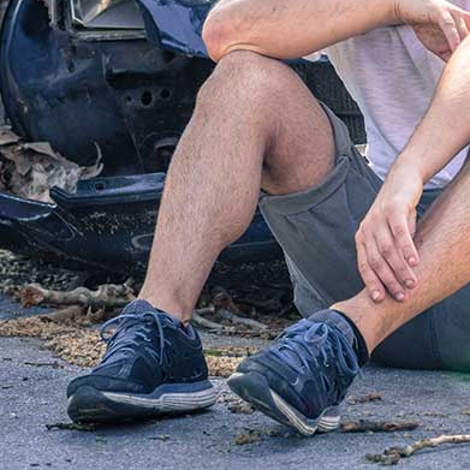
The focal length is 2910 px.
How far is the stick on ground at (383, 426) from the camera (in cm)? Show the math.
Edge pixels: (339, 425), (418, 425)
Actual span ~ 13.0 cm
Apparent span = 418 - 339 = 79 px
Depth = focal length * actual span / apparent span = 2910 * 13.0 / 79 = 478.9 cm
